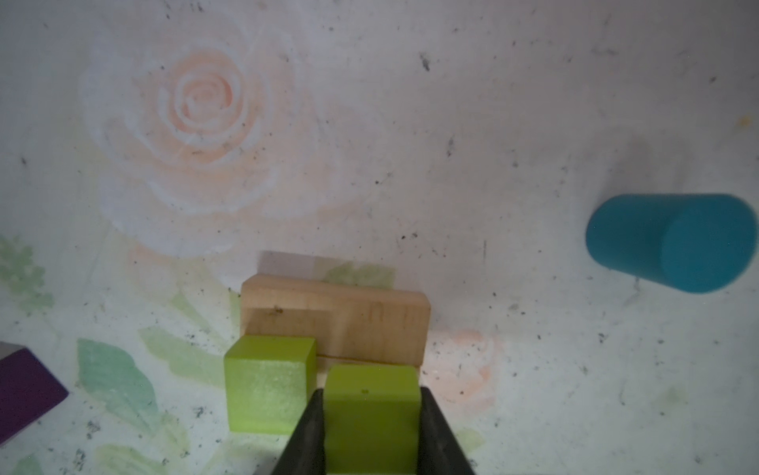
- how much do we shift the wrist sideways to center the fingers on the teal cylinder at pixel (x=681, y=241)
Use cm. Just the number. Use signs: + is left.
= -9.7
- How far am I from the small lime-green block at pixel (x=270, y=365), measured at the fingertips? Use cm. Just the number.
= 3.7
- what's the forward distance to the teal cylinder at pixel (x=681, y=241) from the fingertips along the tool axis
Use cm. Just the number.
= 1.2
